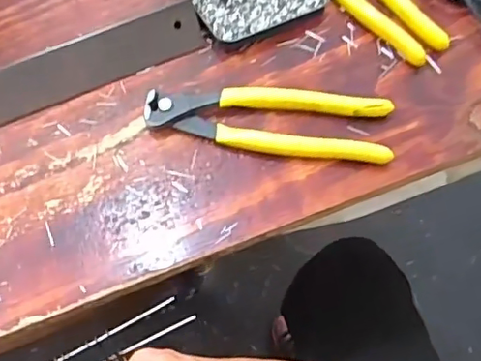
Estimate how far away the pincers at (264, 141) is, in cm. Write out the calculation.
Endpoints: (147, 93), (390, 113)
Real span ≈ 16.8 cm
Span in the image = √((390 − 147)² + (113 − 93)²) = 244 px
Focal length ≈ 560 px
Distance = focal length × real span ÷ span in the image = 560 × 16.8 ÷ 244 = 38.6 cm
